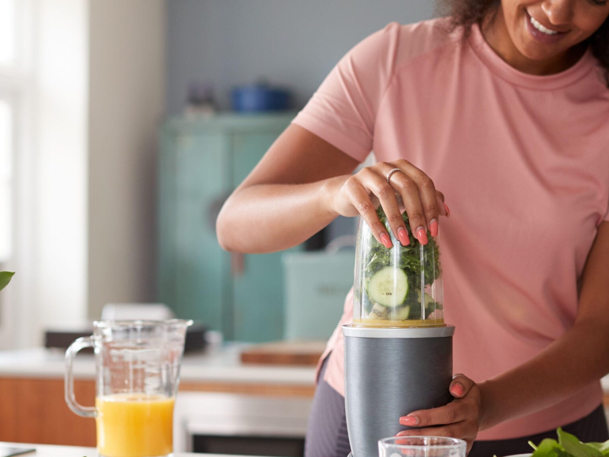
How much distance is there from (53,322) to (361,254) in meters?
4.78

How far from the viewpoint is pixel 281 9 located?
600cm

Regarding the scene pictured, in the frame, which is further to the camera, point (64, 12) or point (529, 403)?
point (64, 12)

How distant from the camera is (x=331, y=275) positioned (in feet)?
9.95

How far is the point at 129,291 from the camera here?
5.98 meters

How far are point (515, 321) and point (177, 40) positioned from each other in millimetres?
5226

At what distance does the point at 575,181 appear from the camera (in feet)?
4.29

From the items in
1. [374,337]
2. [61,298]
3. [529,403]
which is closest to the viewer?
[374,337]

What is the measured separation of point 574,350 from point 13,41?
4.82m

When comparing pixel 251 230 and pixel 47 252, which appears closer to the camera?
pixel 251 230

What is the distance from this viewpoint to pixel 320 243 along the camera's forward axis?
5.63 m

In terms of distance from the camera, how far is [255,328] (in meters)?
5.73

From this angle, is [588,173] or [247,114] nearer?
[588,173]

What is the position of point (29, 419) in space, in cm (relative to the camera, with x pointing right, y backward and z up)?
(-70, -261, -48)

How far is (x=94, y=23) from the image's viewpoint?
559 cm

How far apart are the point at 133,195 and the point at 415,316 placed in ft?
16.9

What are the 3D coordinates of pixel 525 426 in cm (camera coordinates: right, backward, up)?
(29, -130, -26)

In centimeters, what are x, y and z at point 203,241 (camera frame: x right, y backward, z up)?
(-57, -575, -7)

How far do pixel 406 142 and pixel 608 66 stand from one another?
1.01 ft

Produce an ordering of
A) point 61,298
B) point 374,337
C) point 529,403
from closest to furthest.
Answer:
point 374,337, point 529,403, point 61,298

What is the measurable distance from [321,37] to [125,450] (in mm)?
4856

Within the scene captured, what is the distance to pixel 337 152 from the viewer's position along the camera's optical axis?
53.4 inches

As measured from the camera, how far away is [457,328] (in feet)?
4.25
